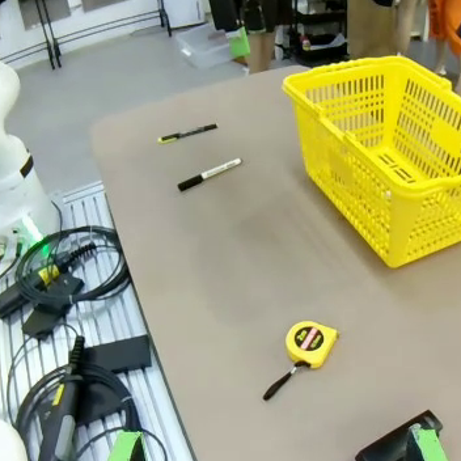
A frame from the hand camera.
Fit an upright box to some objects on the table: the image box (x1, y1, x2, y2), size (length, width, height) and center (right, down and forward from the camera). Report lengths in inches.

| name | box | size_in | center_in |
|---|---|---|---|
| yellow tape measure | [263, 321, 338, 401] | [4.3, 2.3, 0.8] | [3.6, 6.5, 22.9] |

